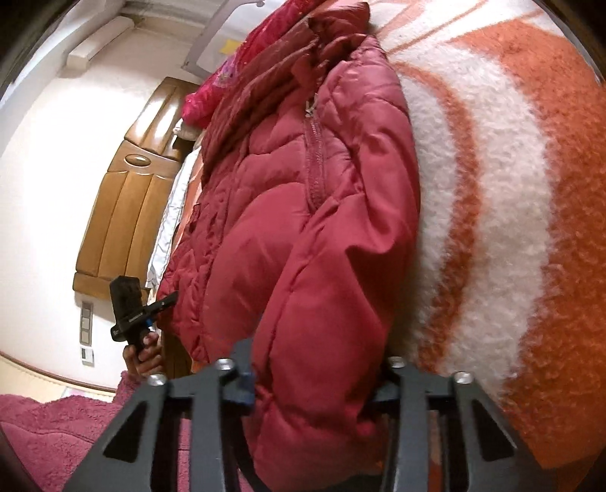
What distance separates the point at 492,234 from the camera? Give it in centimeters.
8.3 cm
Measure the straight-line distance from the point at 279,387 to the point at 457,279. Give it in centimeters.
9.3 cm
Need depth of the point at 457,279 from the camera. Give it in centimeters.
9.4 cm
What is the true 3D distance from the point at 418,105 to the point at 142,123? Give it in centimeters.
182.2 cm
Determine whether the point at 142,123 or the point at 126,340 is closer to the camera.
The point at 126,340
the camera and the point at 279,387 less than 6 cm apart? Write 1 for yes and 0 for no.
0
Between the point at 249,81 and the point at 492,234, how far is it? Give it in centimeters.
39.2 cm
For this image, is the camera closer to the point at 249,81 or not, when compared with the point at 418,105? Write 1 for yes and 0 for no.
0
